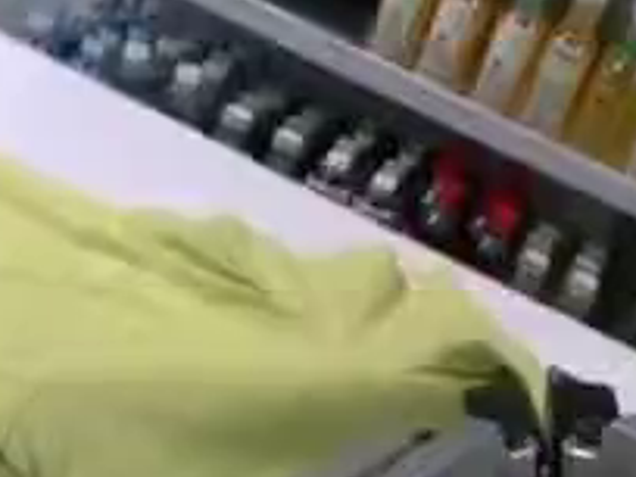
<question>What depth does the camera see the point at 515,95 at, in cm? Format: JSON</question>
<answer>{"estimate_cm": 128.0}</answer>
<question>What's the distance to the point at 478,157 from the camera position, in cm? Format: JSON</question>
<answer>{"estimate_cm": 142.6}</answer>
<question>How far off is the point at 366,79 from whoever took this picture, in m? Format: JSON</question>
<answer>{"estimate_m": 1.306}</answer>
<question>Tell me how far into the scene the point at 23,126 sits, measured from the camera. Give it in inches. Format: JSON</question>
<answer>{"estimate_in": 21.2}</answer>
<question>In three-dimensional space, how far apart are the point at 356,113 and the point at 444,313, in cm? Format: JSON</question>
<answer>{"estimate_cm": 110.6}</answer>
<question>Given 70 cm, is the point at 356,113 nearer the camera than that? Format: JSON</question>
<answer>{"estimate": false}</answer>
